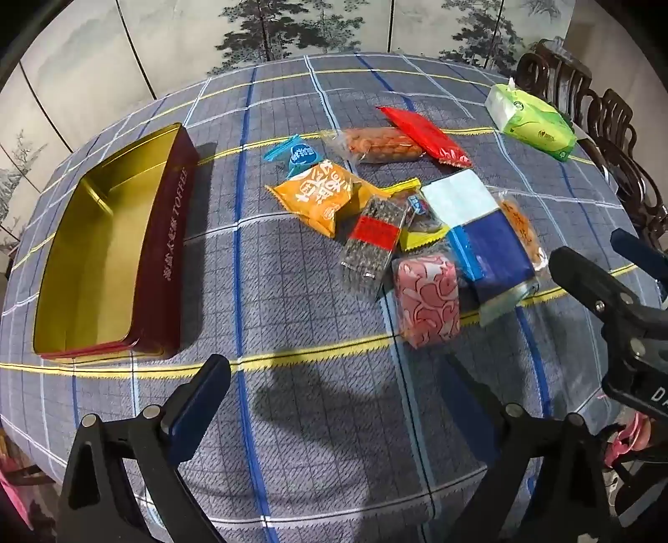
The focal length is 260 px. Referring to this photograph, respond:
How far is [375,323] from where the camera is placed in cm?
16.2

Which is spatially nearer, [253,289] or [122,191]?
[253,289]

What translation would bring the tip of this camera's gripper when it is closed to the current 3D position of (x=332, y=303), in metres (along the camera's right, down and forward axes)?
(0.000, -0.022, 0.038)

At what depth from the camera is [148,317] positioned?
0.128 meters

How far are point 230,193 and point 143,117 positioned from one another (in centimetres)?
39.1

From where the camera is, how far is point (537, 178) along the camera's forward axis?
220 mm

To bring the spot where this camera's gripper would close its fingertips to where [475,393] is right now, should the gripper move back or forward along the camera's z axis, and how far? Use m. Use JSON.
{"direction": "back", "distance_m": 0.056}

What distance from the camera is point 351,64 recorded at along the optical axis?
0.342 meters

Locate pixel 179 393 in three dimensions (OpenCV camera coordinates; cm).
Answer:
(-5.6, 4.0, 7.5)

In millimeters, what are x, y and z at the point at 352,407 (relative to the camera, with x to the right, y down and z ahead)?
(12, 74, 141)

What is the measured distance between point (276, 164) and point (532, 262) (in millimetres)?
245

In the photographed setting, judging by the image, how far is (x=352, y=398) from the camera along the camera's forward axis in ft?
0.472

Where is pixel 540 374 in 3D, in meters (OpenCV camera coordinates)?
(0.157, 0.068, 0.139)

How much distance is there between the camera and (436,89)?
30.3cm

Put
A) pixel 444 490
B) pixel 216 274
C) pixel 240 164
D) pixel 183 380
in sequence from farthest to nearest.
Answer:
pixel 240 164
pixel 216 274
pixel 183 380
pixel 444 490

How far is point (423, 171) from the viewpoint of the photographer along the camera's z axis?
0.217m

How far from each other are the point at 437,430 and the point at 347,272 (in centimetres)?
11.4

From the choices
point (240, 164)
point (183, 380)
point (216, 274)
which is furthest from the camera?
point (240, 164)

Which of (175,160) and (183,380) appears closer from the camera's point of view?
(183,380)

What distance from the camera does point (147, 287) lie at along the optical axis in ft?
0.435

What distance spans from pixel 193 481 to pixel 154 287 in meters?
0.136

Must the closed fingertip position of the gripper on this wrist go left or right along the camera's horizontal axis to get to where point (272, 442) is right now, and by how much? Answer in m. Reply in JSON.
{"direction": "left", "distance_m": 0.036}

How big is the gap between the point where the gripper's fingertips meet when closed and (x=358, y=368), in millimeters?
31

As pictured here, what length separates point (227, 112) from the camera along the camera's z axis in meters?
0.279

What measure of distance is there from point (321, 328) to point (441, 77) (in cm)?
49.3

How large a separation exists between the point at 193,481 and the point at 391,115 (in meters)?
0.363

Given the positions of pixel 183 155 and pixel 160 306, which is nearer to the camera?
pixel 160 306
